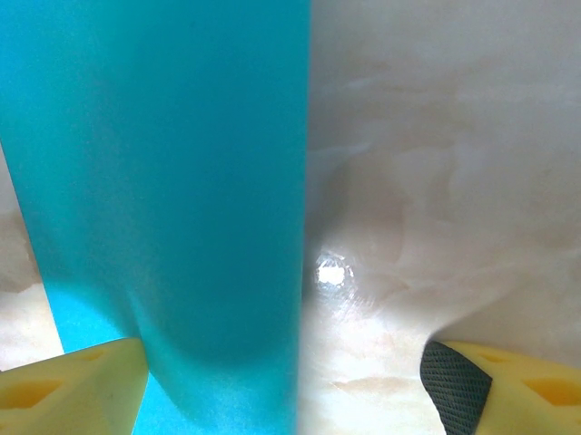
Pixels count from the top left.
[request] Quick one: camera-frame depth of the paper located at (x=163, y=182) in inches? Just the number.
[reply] 3.4
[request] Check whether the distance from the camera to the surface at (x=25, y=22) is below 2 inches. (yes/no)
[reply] no
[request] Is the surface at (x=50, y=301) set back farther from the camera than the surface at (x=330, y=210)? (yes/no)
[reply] yes
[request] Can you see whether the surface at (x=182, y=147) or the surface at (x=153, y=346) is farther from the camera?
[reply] surface at (x=153, y=346)
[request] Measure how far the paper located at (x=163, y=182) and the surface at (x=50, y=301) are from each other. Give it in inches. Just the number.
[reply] 2.6
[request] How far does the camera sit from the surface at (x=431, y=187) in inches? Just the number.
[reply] 2.9
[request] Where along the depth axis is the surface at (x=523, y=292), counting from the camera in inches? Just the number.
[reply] 3.1
